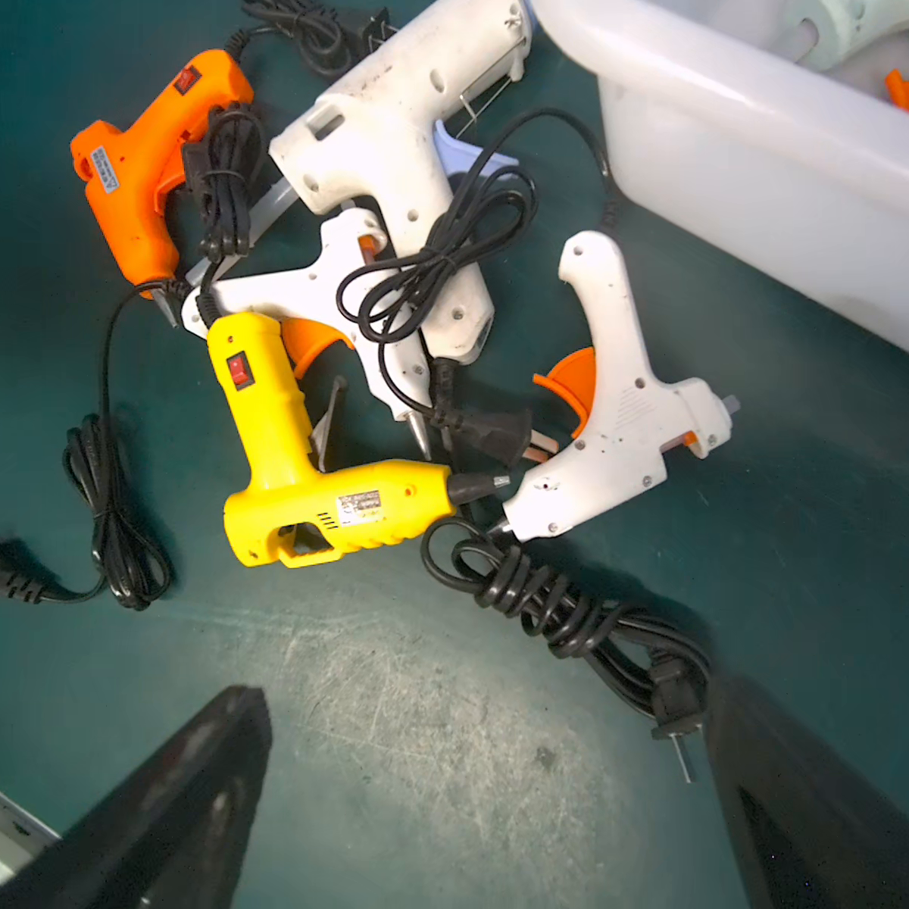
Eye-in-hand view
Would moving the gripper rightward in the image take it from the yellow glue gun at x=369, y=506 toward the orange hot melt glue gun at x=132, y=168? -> no
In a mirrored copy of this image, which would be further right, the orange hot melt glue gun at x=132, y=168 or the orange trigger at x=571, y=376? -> the orange hot melt glue gun
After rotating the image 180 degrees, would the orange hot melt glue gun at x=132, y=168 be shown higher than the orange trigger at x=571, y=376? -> no
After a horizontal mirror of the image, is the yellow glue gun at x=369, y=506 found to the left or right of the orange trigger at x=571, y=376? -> right
